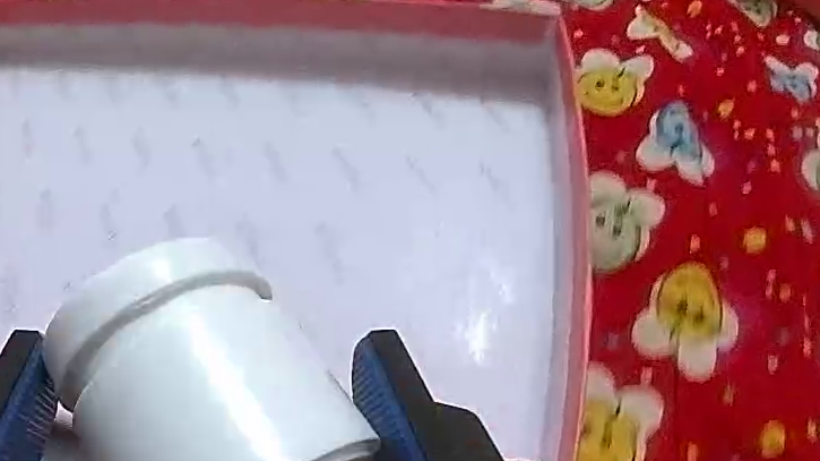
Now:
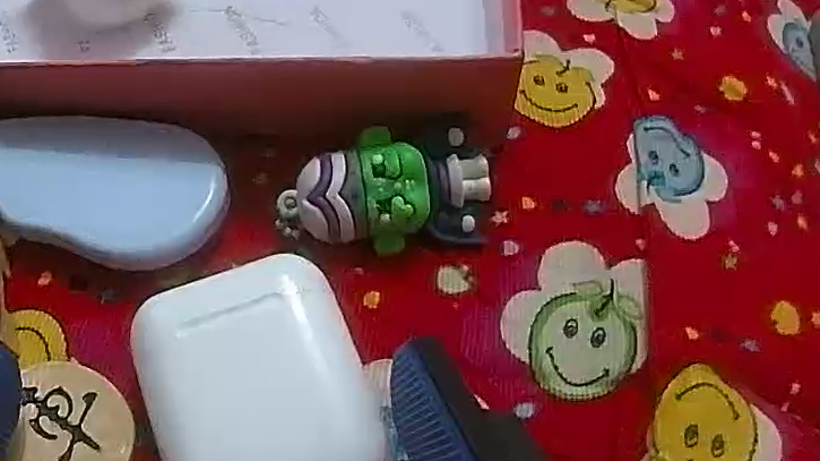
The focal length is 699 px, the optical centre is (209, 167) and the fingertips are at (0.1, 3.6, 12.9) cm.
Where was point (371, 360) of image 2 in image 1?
out of view
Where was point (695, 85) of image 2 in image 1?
[737, 433]
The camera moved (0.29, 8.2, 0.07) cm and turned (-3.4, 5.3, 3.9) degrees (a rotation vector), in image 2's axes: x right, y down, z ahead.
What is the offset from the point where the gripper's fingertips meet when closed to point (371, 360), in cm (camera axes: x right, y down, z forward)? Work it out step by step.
Same point in image 1: out of view, so can't triangulate
Estimated depth: about 14.3 cm
Right of the camera: about 3.5 cm
Down from the camera: about 4.1 cm
From the fingertips = (right, down, depth) - fingertips = (3.5, 4.1, 14.3) - (0.1, 3.6, 12.9) = (3.4, 0.5, 1.4) cm
Would the fingertips close on that exact spot? maybe
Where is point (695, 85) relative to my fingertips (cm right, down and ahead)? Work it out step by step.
Same point in image 1: (737, 433)
Lens distortion: too large to triangulate
Estimated depth: about 16.5 cm
Right of the camera: about 14.0 cm
Down from the camera: about -2.4 cm
From the fingertips = (right, down, depth) - fingertips = (14.0, -2.4, 16.5) - (0.1, 3.6, 12.9) = (13.9, -6.0, 3.6) cm
Would the fingertips close on that exact spot? no
